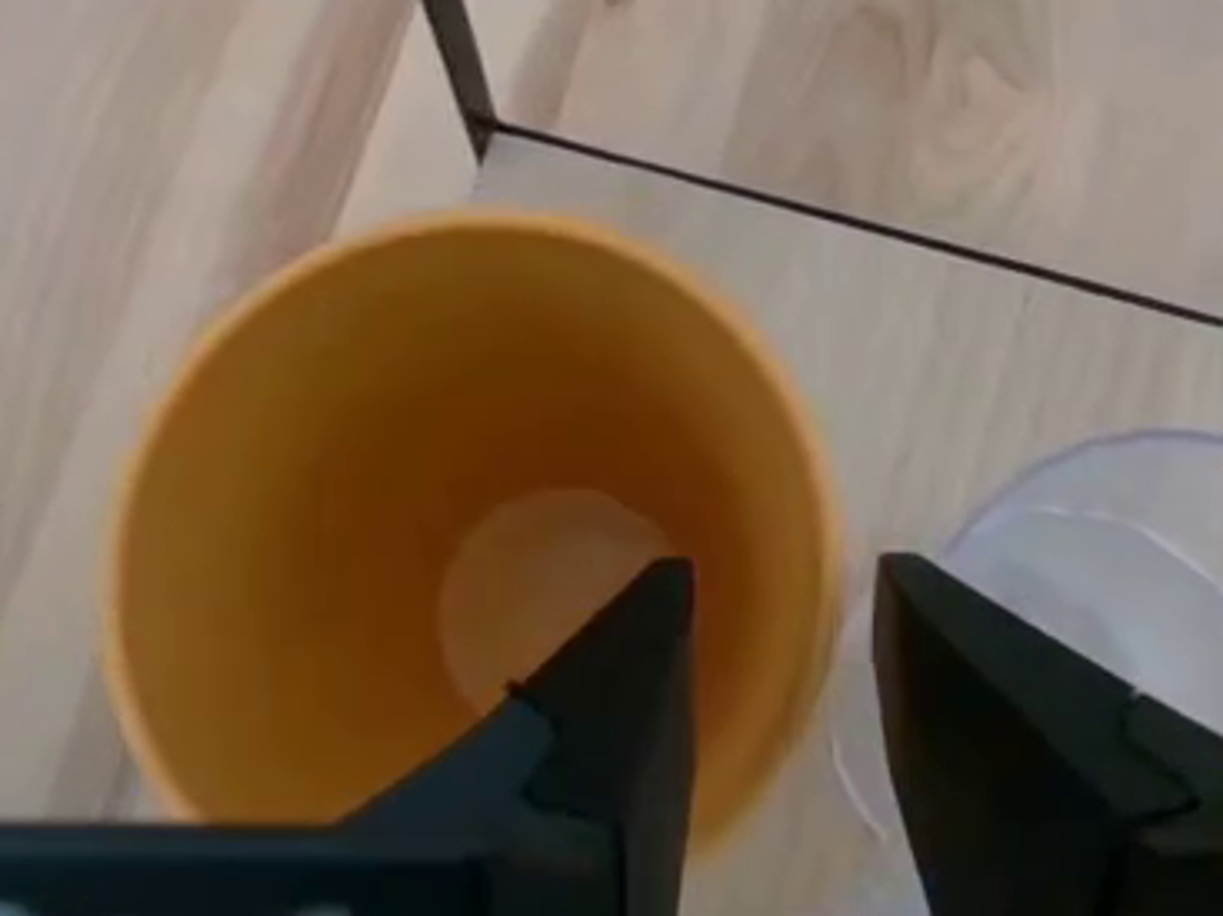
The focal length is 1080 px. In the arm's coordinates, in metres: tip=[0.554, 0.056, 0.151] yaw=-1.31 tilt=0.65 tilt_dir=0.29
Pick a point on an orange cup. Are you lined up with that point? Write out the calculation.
Orange cup: at (441, 507)
Going straight down, the gripper lands at: (738, 676)
Gap right in the image ~ -0.046 m
Gap up in the image ~ 0.018 m
Image right, in the arm's axes = (cos(yaw), sin(yaw)) = (cos(-1.31), sin(-1.31)) = (0.258, -0.966)
Image up, in the arm's axes = (-sin(yaw), cos(yaw)) = (0.966, 0.258)
Move = gap right * image right + gap up * image up = -0.046 * (0.258, -0.966) + 0.018 * (0.966, 0.258) = (0.006, 0.049) m
Goal = tip + move = (0.554, 0.056) + (0.006, 0.049) = (0.560, 0.105) m
Length of the move = sqrt(0.006**2 + 0.049**2) = 0.049 m
Lined up (within 0.02 m)? 0.049 >= 0.02, so no
